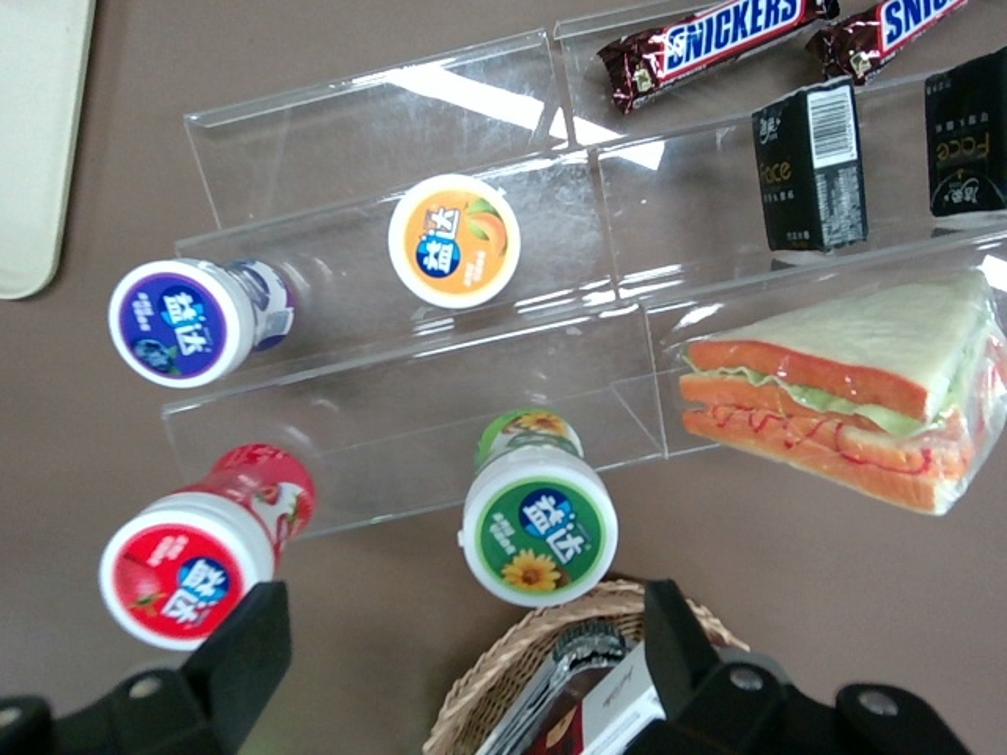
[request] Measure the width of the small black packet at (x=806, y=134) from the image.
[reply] 1.9 inches
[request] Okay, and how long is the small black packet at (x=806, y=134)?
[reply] 2.9 inches
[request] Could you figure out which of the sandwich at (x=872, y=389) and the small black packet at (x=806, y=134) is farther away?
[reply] the small black packet
